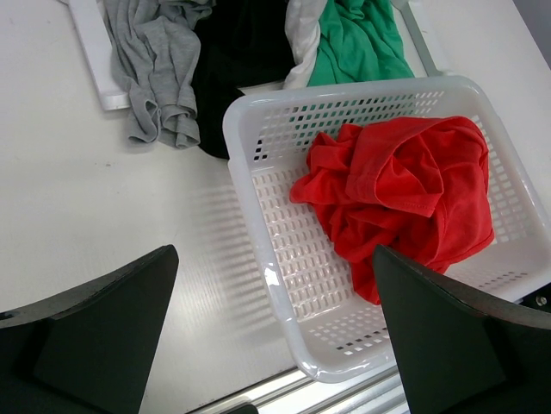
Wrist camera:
Determine which is closer to the fingertips between the white basket at <336, 331> and the green fabric at <360, 47>.
Answer:
The white basket
How far are the pincers' tips from the garment at <400, 183>, in meters? Roughly is fine.
Answer:
About 0.22 m
